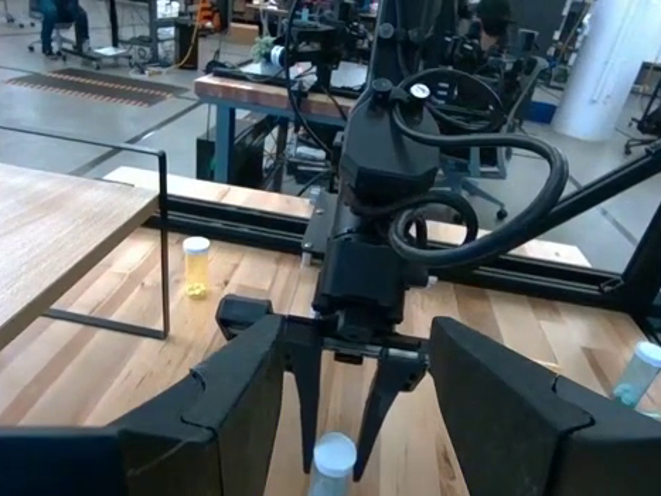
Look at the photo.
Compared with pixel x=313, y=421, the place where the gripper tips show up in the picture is higher.
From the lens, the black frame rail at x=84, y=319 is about 42.7 centimeters away.
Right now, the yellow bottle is 38.2 centimeters from the gripper tips.
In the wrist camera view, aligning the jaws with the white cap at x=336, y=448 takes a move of 0.4 centimeters left and 14.3 centimeters down.
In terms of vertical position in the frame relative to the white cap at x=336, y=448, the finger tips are further up.
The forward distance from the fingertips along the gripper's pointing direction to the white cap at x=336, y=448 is 12.0 centimeters.
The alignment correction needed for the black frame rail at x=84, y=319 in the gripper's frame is 23.6 centimeters left and 14.4 centimeters down.
